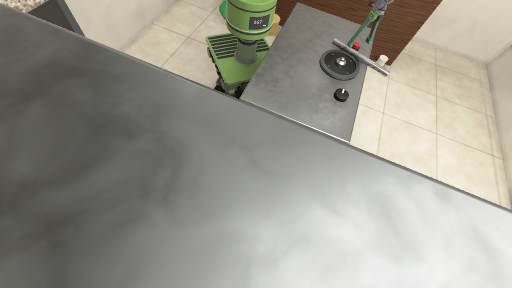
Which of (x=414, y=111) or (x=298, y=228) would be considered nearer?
(x=298, y=228)

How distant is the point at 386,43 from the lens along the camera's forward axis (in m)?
2.757

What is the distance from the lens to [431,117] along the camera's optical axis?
2.618 metres

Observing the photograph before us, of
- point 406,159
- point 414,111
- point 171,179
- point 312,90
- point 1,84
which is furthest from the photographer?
point 414,111

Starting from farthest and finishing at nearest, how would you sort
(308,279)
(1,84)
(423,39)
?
1. (423,39)
2. (1,84)
3. (308,279)

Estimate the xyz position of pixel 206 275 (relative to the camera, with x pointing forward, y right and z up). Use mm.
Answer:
(155, -33, -88)

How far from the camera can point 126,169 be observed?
0.602ft

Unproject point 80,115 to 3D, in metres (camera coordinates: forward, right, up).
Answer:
(0.201, -0.152, 0.025)

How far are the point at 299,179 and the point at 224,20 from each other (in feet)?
10.780

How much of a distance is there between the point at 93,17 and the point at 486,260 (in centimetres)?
281.1

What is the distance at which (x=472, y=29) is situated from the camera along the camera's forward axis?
2.972 m

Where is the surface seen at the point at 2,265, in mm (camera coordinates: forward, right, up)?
(145, -158, -76)

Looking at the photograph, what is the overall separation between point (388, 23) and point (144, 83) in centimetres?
311.2

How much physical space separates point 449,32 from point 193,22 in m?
3.363

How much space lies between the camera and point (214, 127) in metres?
0.212

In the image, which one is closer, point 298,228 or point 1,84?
point 298,228

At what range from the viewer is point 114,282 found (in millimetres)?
147

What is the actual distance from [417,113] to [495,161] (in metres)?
0.877

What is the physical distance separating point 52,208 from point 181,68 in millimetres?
2595

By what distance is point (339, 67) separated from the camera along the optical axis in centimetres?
160.6

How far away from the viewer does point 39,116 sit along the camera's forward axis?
0.644 feet

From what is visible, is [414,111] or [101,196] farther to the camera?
[414,111]

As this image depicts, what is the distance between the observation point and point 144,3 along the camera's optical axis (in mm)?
2587
